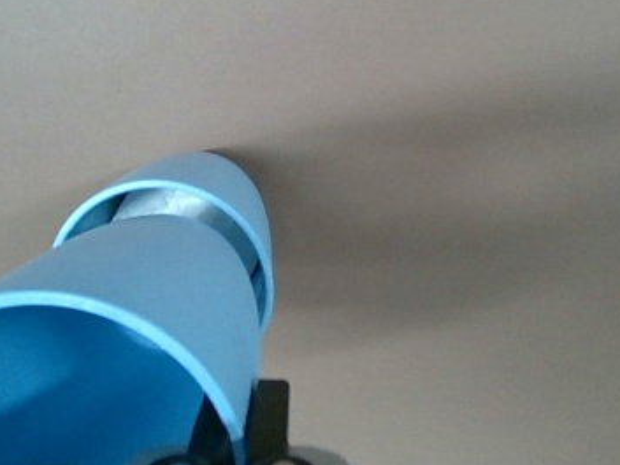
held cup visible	YES
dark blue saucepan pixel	no dark blue saucepan visible
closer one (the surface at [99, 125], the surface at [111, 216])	the surface at [111, 216]
